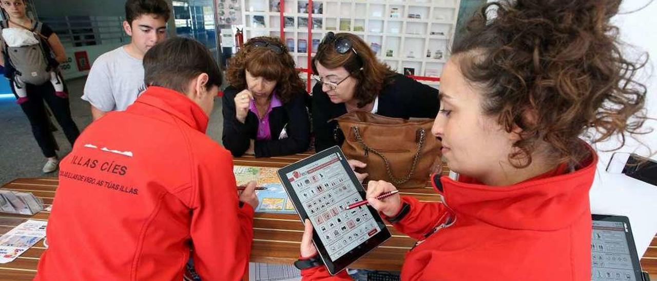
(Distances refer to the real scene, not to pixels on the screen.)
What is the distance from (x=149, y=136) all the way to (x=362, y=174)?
0.79 metres

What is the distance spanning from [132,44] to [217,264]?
1.55 metres

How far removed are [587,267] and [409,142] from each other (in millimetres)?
754

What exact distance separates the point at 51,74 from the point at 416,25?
364 centimetres

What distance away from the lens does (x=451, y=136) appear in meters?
0.72

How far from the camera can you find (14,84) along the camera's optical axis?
269cm

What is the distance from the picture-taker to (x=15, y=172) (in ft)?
9.87

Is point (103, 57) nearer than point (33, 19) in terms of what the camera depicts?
Yes

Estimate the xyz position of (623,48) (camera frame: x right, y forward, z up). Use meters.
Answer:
(0.53, 0.57, 0.16)

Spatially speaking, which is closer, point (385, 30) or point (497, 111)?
point (497, 111)

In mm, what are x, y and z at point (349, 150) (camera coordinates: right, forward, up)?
(88, 1353, -42)

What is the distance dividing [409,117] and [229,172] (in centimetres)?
107

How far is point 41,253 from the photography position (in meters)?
1.02

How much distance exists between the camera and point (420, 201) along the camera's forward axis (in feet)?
4.21

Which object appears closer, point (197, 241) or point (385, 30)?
point (197, 241)

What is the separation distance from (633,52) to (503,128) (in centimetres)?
35

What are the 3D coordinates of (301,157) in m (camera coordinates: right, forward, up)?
(-0.15, 1.70, -0.09)

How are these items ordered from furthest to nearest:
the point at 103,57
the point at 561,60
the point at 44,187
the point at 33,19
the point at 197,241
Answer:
the point at 33,19
the point at 103,57
the point at 44,187
the point at 197,241
the point at 561,60

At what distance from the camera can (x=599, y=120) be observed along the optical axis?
1.89 feet

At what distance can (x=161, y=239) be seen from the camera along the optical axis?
883mm

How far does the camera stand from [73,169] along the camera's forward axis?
2.80ft

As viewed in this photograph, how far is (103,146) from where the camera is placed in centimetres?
86

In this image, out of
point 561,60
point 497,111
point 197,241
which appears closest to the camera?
point 561,60
